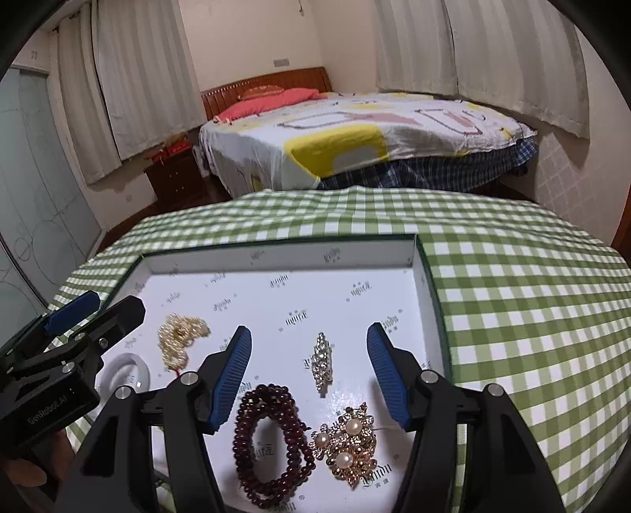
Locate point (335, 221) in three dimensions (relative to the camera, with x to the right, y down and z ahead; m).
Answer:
(0.032, -0.055, 0.266)

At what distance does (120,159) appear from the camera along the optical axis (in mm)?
1546

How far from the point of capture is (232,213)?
37.1cm

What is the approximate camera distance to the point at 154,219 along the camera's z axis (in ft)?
1.709

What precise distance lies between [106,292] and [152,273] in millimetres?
112

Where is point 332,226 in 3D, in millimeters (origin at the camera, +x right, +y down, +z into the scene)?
(27, -48, 261)

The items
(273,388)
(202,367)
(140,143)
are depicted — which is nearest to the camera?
(202,367)

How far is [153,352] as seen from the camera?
19.0 centimetres

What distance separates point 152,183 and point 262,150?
1.769m

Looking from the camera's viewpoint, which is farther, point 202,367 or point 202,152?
point 202,152

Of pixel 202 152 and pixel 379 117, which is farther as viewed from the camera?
pixel 202 152

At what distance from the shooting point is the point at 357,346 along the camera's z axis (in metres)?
0.166

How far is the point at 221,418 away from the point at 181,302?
0.199 meters

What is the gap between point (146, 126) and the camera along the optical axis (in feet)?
5.067

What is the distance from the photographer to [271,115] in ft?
3.894

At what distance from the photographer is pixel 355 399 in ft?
0.449

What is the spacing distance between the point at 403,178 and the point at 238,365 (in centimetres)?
52.9

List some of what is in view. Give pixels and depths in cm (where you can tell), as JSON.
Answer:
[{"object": "dark red bead bracelet", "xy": [272, 438]}, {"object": "gold pearl brooch", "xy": [349, 440], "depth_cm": 10.4}, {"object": "pearl necklace", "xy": [180, 341]}, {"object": "green checked tablecloth", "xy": [513, 276], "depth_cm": 17.5}, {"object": "shallow white box", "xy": [276, 257], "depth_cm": 23.3}, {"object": "crystal brooch", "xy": [322, 363], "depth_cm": 15.9}]
